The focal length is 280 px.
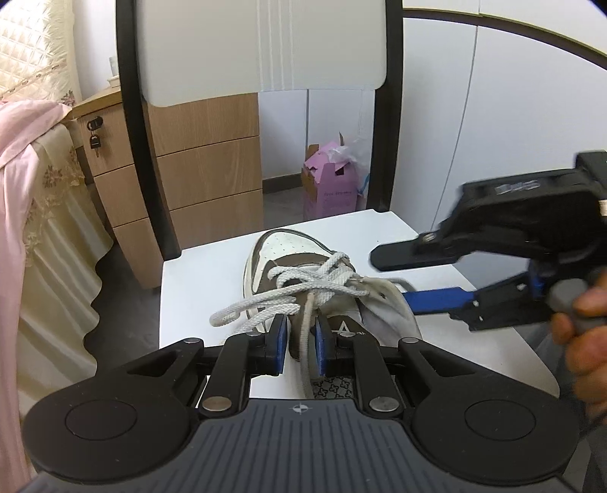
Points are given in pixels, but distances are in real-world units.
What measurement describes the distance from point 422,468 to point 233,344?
7.1 centimetres

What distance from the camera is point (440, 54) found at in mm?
421

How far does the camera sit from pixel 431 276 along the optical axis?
0.317m

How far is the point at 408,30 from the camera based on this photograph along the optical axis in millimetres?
460

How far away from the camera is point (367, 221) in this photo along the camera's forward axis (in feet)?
1.331

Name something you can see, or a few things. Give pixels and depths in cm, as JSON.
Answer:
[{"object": "white chair seat", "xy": [197, 281], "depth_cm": 31.4}]

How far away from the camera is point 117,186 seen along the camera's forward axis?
53.7 centimetres

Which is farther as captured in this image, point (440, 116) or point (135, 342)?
point (135, 342)

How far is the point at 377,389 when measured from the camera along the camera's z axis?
64mm

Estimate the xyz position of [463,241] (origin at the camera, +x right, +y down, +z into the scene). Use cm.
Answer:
(9.0, -0.7, 13.9)

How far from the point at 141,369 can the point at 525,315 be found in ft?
0.707

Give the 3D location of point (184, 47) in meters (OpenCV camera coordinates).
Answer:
(-0.120, -0.215, 0.220)

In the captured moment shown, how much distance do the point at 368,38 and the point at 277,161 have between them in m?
0.935

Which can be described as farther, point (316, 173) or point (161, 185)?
point (316, 173)

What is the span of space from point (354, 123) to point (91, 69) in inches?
35.85

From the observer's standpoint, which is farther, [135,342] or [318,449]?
[135,342]

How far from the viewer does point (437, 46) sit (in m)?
0.416

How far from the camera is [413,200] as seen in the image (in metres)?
0.663
